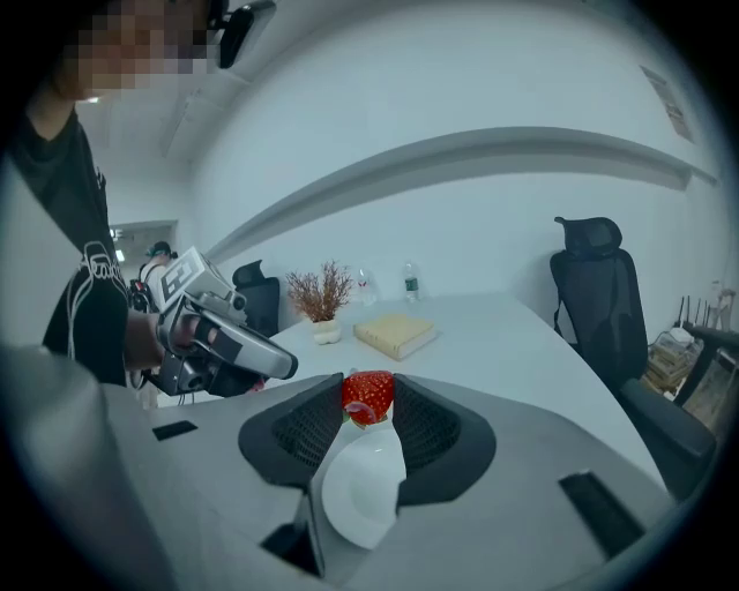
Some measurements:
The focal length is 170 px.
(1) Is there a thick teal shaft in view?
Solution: no
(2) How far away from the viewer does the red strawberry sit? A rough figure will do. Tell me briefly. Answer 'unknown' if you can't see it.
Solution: Maybe 8 cm.
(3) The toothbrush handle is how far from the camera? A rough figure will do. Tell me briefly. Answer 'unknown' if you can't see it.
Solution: unknown
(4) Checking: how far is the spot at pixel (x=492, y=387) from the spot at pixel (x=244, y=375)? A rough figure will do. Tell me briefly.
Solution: Straight line: 37 cm.
